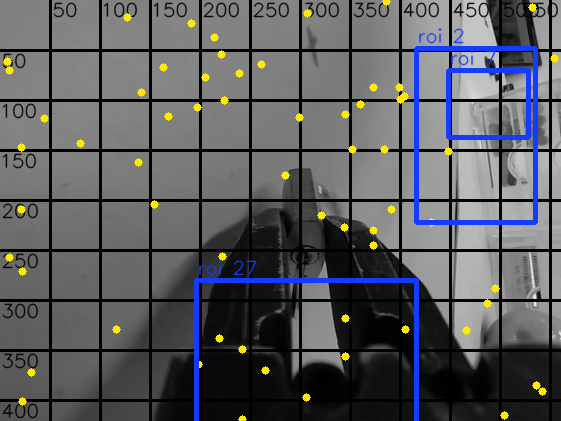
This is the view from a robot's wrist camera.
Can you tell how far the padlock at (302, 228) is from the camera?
I'd estimate 97 mm.
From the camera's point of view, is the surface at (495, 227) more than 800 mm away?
no
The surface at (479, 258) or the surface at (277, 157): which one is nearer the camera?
The surface at (277, 157), I think.
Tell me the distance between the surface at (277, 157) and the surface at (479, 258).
That's roughly 307 mm.
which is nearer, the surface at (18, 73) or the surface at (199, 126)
That would be the surface at (18, 73).
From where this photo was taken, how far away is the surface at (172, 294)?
Estimated at 90 mm.
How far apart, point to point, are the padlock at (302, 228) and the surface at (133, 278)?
About 43 mm apart.
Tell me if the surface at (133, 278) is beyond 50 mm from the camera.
yes
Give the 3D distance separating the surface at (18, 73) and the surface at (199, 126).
43 mm
